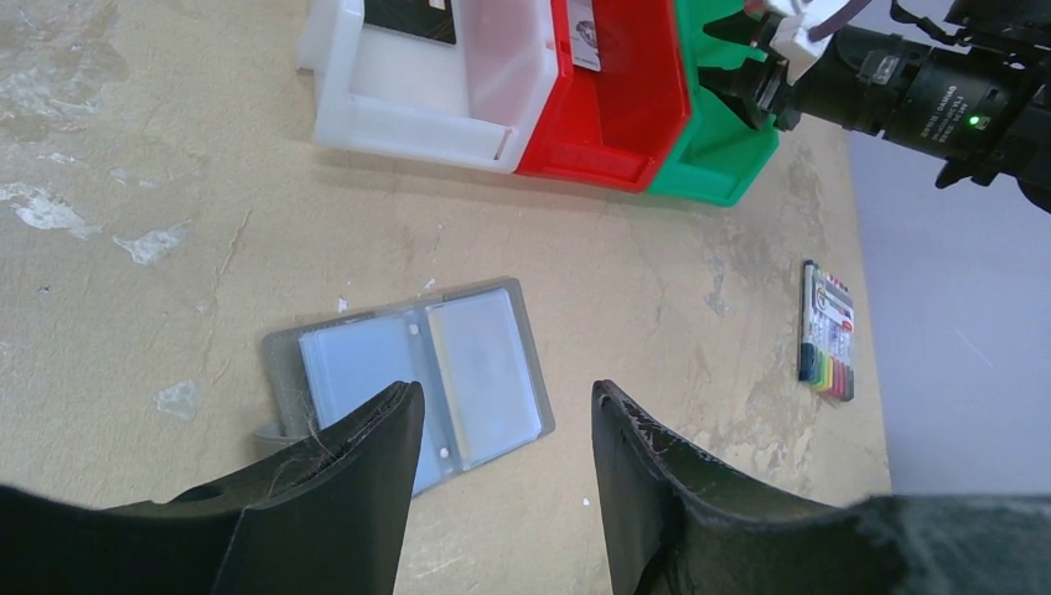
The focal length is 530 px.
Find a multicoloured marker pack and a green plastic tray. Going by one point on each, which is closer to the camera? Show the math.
Multicoloured marker pack: pixel (826, 340), depth ≈ 59.2 cm
Green plastic tray: pixel (720, 154), depth ≈ 44.1 cm
Compare the depths: 44.1 < 59.2
Answer: green plastic tray
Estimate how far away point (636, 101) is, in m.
0.394
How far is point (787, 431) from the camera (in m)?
0.538
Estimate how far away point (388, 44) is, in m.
0.318
